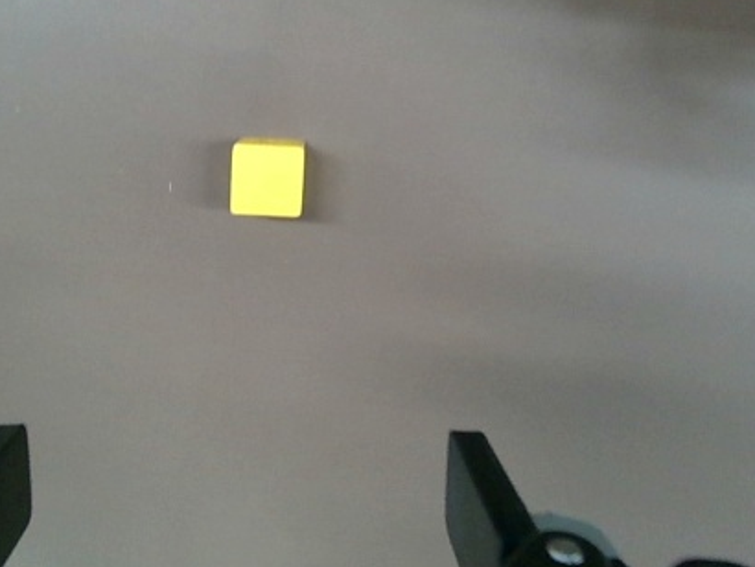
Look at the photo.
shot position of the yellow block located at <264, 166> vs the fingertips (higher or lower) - higher
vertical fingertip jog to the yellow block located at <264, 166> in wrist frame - up by 3.7 centimetres
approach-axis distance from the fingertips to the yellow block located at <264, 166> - 33.2 centimetres
